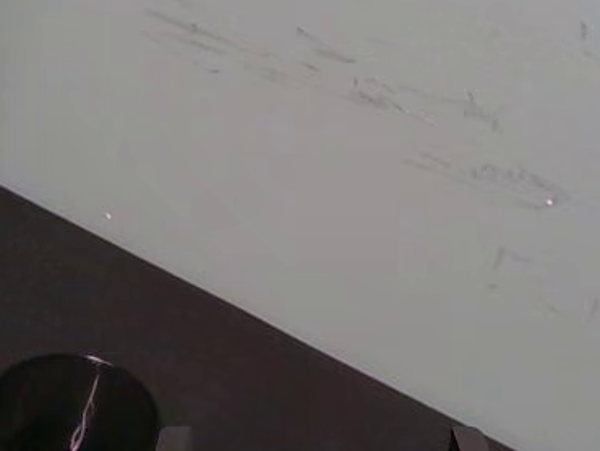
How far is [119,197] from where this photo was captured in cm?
46.1

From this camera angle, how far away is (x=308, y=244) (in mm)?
430

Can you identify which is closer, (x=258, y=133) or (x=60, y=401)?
(x=60, y=401)

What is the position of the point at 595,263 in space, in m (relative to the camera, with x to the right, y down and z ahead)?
(0.176, 0.023, 0.378)

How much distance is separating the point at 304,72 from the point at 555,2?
0.14 meters

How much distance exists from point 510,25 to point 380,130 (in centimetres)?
9.3

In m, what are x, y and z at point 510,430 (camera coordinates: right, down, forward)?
(0.143, 0.140, 0.427)

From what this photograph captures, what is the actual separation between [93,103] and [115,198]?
69 millimetres

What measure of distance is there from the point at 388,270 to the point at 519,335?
0.09 meters

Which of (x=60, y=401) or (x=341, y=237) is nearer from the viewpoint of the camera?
(x=60, y=401)

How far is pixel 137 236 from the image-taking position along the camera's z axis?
0.47 metres

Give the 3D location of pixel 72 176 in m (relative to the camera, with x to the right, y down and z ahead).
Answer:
(-0.167, -0.036, 0.468)

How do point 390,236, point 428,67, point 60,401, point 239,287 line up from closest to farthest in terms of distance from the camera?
point 60,401, point 428,67, point 390,236, point 239,287

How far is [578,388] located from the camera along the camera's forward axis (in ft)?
1.33

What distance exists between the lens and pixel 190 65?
0.42 m

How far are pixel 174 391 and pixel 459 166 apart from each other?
0.698ft

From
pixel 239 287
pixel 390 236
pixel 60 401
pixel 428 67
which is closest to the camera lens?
pixel 60 401

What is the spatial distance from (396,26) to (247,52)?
3.69 inches

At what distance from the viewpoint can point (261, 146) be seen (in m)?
0.42

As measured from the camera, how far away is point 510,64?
14.15 inches

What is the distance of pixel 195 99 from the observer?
1.386ft

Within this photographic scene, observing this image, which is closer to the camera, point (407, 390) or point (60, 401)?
point (60, 401)

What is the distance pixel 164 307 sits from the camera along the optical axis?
42.4cm
